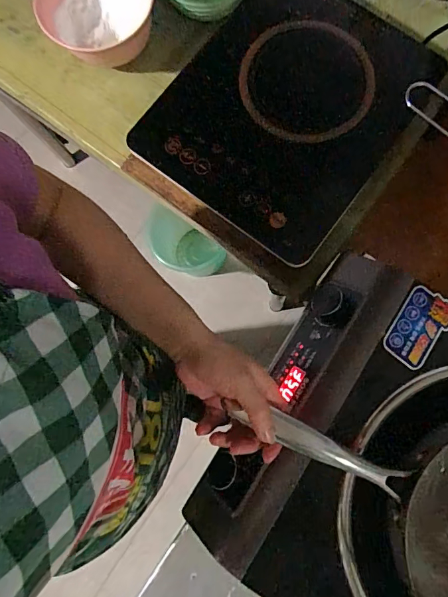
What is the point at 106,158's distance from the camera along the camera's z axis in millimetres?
602

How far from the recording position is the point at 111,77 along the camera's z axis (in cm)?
59.7

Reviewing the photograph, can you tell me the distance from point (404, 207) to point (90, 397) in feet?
1.965

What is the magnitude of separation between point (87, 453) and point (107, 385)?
0.043 meters

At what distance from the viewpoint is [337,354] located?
0.437 m

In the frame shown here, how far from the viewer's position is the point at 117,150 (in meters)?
0.592

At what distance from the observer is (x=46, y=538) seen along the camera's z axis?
23.8cm

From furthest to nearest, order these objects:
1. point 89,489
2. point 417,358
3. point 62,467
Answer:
point 417,358 > point 89,489 > point 62,467

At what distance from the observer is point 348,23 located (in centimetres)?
52.7

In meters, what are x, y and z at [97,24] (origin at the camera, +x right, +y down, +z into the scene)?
(-0.180, -0.398, 0.581)

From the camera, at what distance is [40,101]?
0.615 meters

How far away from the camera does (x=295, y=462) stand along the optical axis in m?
0.434

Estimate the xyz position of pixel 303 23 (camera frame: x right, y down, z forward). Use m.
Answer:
(0.109, -0.370, 0.516)

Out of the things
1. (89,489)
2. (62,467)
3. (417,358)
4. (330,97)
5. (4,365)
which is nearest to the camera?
(4,365)

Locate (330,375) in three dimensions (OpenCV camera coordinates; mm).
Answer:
(118, 84, 431)

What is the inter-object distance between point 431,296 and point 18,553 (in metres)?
0.412

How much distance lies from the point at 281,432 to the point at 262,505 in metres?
0.121

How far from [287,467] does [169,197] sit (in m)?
0.385

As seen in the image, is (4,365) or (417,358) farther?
(417,358)

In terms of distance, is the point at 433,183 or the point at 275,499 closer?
the point at 275,499

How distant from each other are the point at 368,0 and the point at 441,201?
1.111 feet

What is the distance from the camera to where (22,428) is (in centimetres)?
22.5

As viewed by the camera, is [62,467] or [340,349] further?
[340,349]
